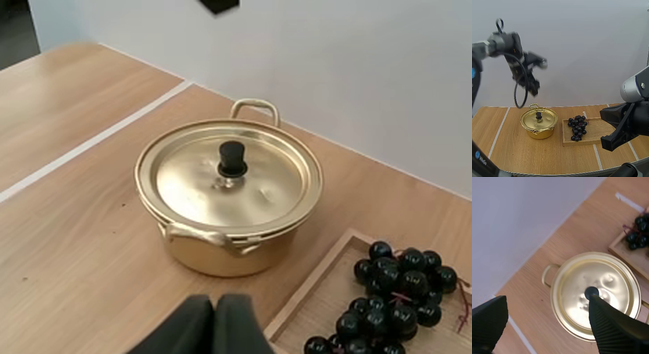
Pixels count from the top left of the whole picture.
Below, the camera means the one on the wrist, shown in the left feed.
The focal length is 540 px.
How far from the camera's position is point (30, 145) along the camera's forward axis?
2.116 feet

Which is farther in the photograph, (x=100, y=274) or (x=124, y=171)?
(x=124, y=171)

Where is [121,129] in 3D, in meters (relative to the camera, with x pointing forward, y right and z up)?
(0.673, -0.139, 0.058)

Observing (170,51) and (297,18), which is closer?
(297,18)

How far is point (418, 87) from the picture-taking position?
0.557 meters

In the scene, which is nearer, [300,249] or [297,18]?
[300,249]

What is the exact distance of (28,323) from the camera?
45.4 centimetres

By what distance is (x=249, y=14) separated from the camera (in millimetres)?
644

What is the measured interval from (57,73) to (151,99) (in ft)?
0.496

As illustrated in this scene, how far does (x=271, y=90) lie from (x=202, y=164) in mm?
222

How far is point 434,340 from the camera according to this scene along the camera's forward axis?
436 millimetres

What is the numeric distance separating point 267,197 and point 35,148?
31.1 centimetres

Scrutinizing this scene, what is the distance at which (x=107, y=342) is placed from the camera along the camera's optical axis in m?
0.442

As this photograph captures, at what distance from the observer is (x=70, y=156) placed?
0.631 m

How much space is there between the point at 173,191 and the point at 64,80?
1.197 feet

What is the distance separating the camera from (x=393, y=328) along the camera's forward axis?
38.9cm

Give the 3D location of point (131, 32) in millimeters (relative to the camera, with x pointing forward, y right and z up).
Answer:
(791, -150, 210)
